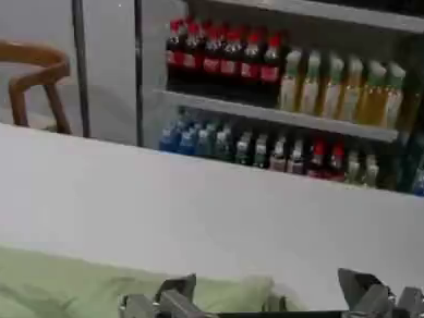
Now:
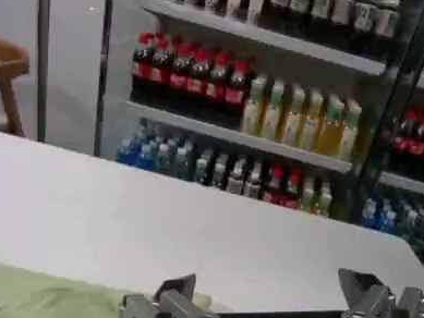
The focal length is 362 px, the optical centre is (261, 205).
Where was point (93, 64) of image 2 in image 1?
[129, 59]
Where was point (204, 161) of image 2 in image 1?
[244, 143]
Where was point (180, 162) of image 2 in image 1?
[221, 147]
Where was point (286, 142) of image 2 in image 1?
[327, 115]
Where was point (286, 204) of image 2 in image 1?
[330, 179]
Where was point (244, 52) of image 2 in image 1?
[276, 27]
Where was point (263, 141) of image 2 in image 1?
[303, 116]
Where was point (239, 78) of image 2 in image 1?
[273, 55]
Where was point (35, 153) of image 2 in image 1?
[85, 149]
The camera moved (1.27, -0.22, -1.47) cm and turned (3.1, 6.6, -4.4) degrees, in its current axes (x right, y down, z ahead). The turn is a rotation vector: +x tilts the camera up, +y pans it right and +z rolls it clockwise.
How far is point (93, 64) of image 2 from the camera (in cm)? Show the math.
Match in image 1: (129, 59)
Lens distortion: small
With the camera's turn undone = (129, 59) rotated by (-3.1, -6.6, 4.4) degrees = (94, 63)
Parallax in x = 94 - 93 = 1 px, too small to triangulate
Depth ≈ 184.0 cm
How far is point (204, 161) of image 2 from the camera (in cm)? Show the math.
Match in image 1: (244, 143)
Lens distortion: small
With the camera's turn undone = (244, 143) rotated by (-3.1, -6.6, 4.4) degrees = (206, 160)
Parallax in x = 206 - 204 = 2 px, too small to triangulate
Depth ≈ 140.2 cm
